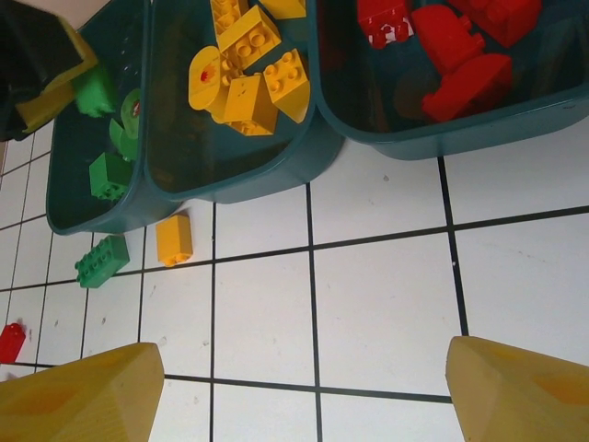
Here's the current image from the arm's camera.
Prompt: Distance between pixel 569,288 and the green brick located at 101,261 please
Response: 40.0 centimetres

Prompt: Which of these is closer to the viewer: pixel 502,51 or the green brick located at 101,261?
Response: Pixel 502,51

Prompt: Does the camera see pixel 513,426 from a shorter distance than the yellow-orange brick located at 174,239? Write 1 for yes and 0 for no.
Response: 1

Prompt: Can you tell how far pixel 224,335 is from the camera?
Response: 30.5 centimetres

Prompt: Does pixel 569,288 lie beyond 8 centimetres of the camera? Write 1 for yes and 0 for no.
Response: 1

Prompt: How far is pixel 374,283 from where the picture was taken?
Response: 24.6 centimetres

